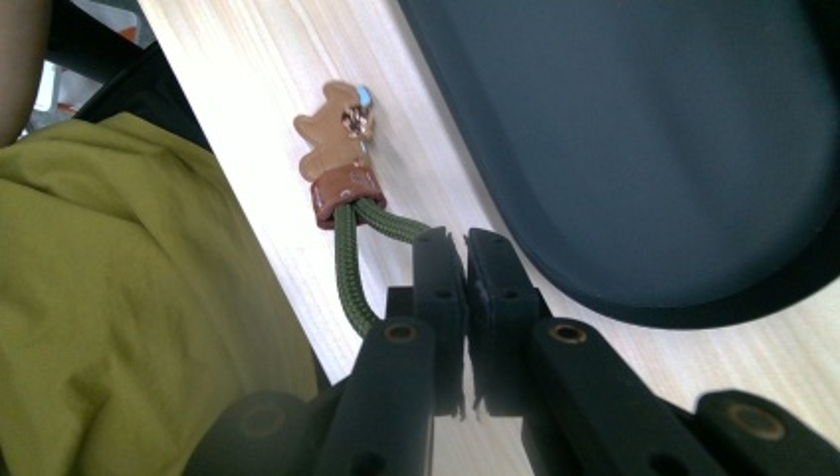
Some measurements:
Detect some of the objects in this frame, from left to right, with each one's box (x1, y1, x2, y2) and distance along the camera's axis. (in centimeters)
brown bear keychain: [293, 81, 428, 337]; 16.1 cm
dark gray tray: [400, 0, 840, 327]; 19.6 cm

